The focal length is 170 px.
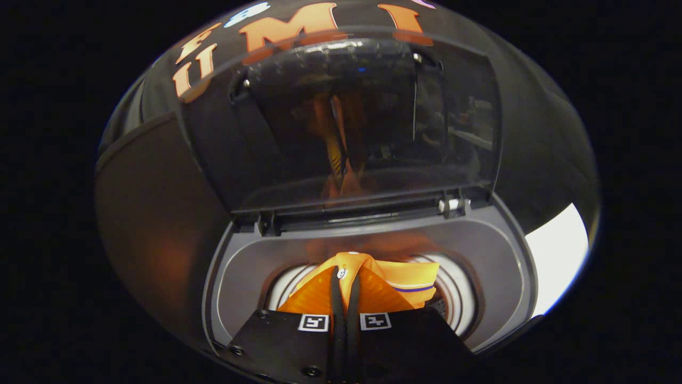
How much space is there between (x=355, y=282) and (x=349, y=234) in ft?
0.249

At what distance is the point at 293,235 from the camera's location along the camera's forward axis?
0.614 feet

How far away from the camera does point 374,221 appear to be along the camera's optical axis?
0.633 ft

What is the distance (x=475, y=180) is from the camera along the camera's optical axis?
174mm

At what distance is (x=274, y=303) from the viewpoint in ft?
0.559

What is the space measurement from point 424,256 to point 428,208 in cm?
7.8

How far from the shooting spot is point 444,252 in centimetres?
19.9

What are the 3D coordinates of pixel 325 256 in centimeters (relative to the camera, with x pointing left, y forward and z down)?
(2.5, 20.1, 8.8)

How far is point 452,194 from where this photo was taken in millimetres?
182

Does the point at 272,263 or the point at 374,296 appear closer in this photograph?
the point at 374,296

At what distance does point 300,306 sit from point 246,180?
6.33 inches

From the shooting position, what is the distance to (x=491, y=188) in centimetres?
17.3

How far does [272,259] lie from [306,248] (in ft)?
0.180

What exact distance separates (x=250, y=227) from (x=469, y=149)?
295 mm

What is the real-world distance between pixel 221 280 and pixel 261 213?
4.37 inches

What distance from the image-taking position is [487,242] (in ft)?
0.492

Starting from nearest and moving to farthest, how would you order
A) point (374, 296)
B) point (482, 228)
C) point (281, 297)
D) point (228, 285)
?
1. point (374, 296)
2. point (228, 285)
3. point (482, 228)
4. point (281, 297)

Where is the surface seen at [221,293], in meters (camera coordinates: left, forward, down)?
(0.138, 0.117, 0.125)

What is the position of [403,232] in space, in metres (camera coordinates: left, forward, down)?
(-0.064, 0.178, 0.048)

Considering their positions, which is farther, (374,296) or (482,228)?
(482,228)

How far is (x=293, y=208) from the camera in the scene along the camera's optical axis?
0.627 feet

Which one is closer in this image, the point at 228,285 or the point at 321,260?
the point at 228,285

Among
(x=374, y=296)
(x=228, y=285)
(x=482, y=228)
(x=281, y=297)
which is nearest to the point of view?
(x=374, y=296)
